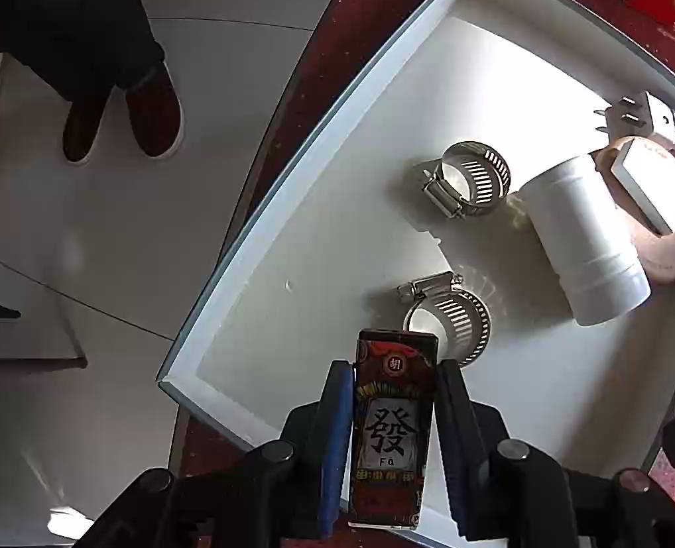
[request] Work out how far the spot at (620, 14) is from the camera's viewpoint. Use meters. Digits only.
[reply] 0.213
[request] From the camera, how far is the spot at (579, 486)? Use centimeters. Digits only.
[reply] 6.5
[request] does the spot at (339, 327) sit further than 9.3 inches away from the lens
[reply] no
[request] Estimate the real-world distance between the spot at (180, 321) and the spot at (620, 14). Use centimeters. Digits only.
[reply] 79.8
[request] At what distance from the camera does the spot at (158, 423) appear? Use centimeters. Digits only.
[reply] 71.5
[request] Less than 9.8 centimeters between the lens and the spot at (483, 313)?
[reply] no
